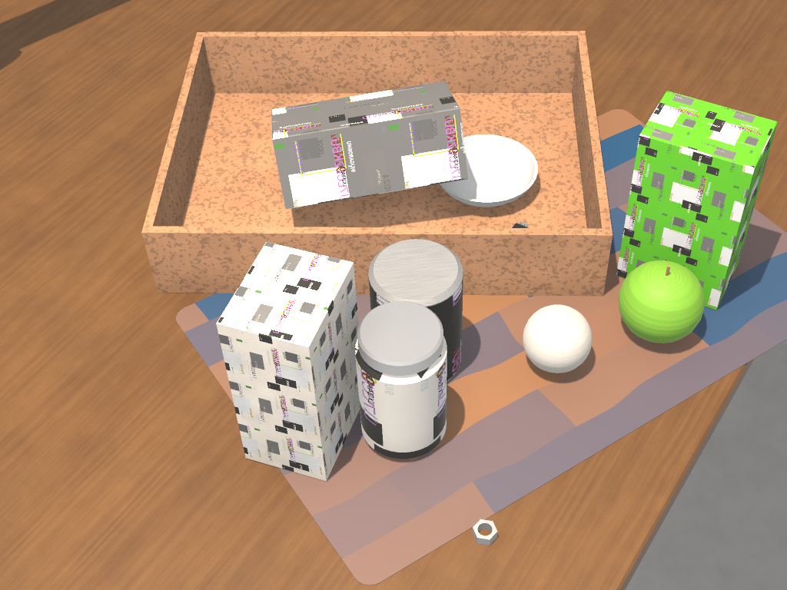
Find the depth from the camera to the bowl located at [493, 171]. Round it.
110 centimeters
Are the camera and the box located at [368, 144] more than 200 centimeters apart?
nope
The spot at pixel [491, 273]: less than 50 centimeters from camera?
nope
